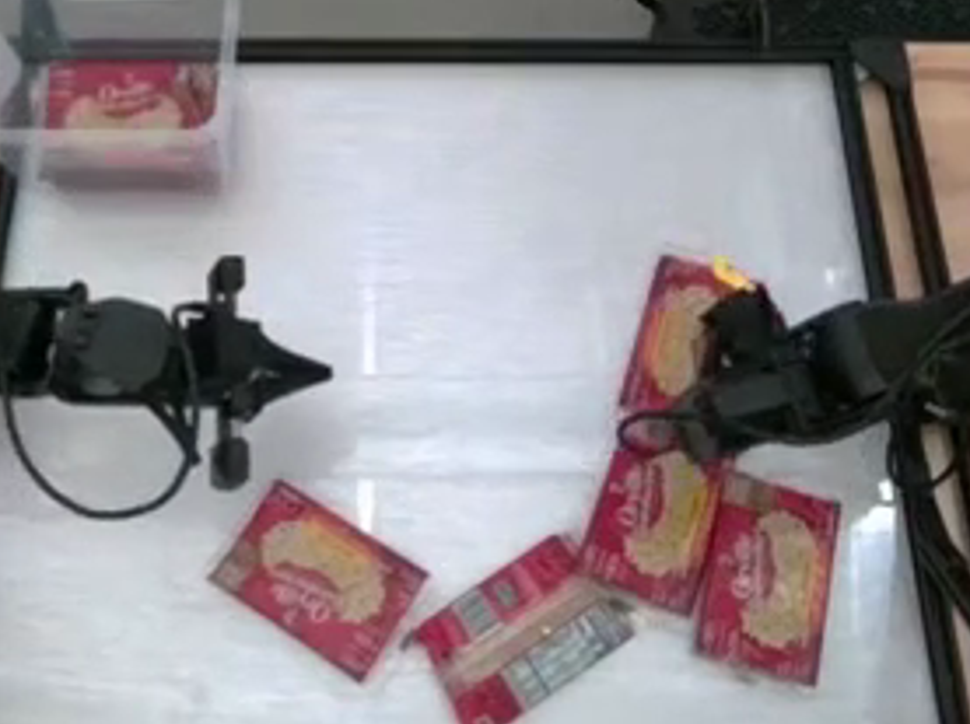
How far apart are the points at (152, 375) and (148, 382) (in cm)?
0.6
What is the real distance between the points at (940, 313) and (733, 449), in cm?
17.1
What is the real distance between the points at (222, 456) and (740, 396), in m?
0.383
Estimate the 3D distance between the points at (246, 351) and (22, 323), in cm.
16.5
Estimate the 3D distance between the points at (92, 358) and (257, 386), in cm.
15.3
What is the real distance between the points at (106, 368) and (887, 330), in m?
0.526
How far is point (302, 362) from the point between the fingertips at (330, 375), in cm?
3.0
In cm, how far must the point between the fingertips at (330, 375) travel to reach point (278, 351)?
5.3
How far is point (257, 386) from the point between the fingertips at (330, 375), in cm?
7.3
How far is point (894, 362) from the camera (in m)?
0.739
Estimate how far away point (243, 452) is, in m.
0.844
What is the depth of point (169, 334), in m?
0.856
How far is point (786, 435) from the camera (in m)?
0.810
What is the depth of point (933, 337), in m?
0.732
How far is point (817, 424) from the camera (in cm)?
78.5
